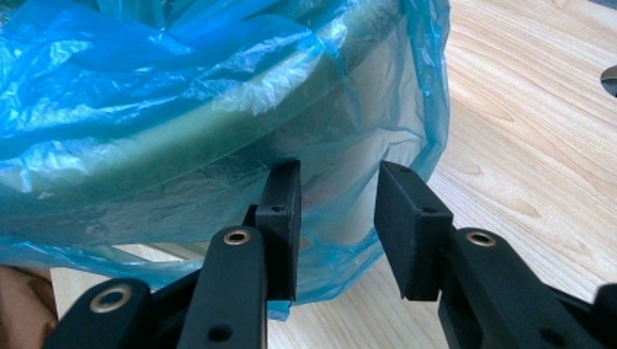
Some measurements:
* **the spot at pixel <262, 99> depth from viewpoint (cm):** 7.7
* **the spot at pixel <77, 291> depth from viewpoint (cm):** 26.9
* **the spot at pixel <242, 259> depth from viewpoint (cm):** 6.3
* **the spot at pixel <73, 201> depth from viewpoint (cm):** 7.6
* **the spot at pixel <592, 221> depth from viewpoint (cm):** 22.5
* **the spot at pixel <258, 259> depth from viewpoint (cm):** 6.3
